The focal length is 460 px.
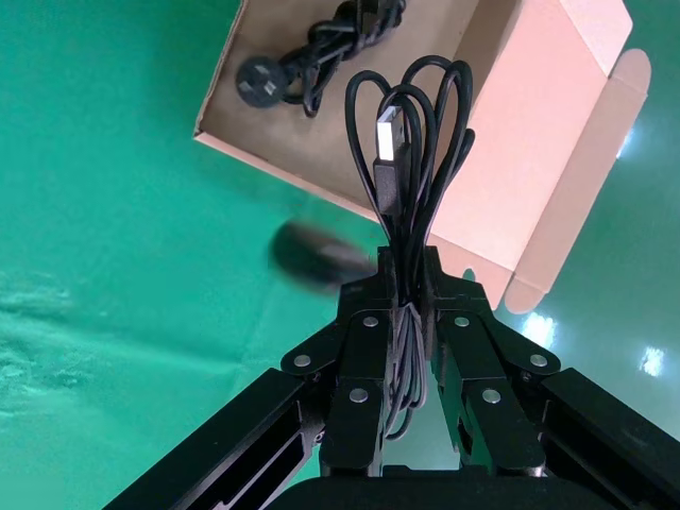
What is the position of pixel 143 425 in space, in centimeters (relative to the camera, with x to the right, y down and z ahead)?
(-16.6, 14.5, 40.7)

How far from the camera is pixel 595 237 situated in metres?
0.518

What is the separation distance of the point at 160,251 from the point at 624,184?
1.622 feet

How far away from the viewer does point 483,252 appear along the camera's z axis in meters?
0.462

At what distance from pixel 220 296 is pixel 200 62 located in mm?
183

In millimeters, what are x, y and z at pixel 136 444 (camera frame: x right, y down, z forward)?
(-173, 163, 409)

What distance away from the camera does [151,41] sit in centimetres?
33.6

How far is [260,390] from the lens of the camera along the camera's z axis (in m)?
0.094

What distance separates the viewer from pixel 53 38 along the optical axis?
0.319 m

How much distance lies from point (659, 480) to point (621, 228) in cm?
54.6

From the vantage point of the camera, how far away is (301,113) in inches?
14.97

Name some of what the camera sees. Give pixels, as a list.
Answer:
- looped thin black cable (409,159)

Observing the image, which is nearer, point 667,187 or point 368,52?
point 368,52

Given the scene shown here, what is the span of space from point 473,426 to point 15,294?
1.218 ft

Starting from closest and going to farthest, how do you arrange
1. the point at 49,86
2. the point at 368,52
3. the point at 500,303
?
the point at 49,86
the point at 368,52
the point at 500,303

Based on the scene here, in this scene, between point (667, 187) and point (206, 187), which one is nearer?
point (206, 187)

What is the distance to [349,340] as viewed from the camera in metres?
0.107

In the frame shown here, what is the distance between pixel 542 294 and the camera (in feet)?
1.657
